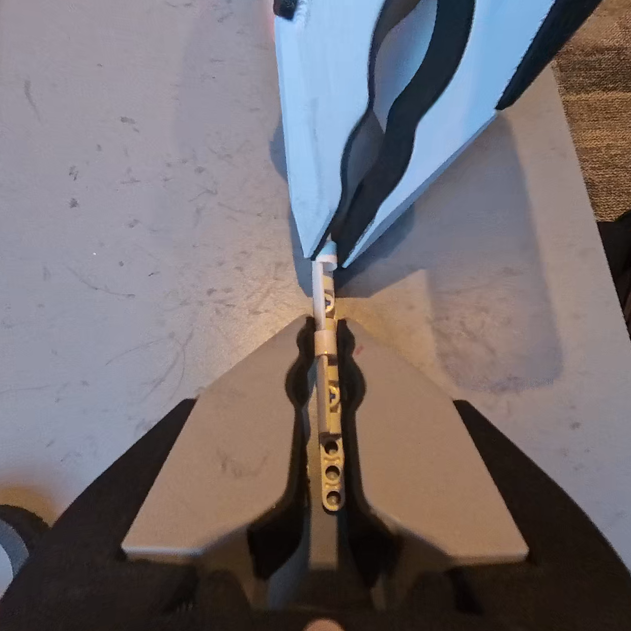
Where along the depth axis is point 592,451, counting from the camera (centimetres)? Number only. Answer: 14.2
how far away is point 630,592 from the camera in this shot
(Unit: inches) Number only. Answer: 2.1
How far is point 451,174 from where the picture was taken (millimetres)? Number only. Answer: 181
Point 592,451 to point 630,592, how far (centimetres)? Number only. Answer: 10.5
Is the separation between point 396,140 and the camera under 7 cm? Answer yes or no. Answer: No
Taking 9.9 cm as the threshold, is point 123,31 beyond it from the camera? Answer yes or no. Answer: Yes
